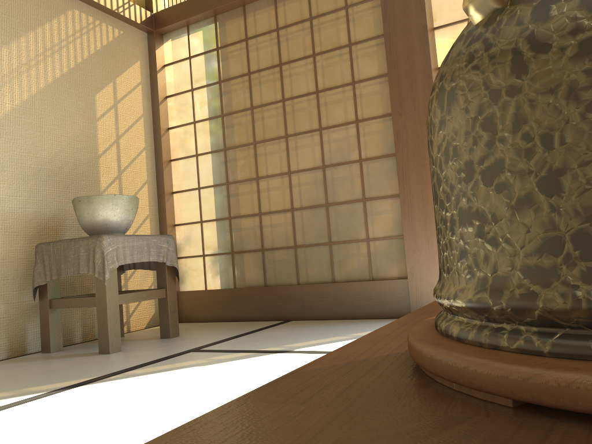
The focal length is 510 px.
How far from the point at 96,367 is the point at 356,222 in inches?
68.1

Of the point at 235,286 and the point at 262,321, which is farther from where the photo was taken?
the point at 235,286

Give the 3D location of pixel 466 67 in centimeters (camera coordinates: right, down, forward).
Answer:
(6, -6, 19)

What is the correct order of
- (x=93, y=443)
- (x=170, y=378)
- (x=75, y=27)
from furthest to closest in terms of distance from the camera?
(x=75, y=27) > (x=170, y=378) > (x=93, y=443)

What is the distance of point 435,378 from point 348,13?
11.2ft

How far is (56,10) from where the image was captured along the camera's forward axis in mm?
3242

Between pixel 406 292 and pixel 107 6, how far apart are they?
9.10ft

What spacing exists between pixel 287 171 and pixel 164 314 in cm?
123

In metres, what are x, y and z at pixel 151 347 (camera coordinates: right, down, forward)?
(-0.74, 0.64, 2.64)

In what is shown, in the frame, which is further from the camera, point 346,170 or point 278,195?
point 278,195

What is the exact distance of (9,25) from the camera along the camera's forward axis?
2.95m

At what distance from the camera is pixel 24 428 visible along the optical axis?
1372 mm

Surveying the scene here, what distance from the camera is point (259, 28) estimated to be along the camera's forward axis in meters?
3.60

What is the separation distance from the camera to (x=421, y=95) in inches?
117

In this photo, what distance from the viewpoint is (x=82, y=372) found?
2.11m

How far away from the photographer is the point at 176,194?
12.8ft

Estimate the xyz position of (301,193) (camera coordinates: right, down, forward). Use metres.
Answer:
(0.04, -0.19, 3.41)

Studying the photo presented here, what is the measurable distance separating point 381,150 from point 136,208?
1500 mm

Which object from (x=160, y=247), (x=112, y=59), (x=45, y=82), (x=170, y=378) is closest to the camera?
(x=170, y=378)

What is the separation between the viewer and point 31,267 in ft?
9.54

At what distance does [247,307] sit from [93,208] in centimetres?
127

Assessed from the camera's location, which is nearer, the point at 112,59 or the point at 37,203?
the point at 37,203

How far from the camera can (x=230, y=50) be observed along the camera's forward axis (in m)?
3.71
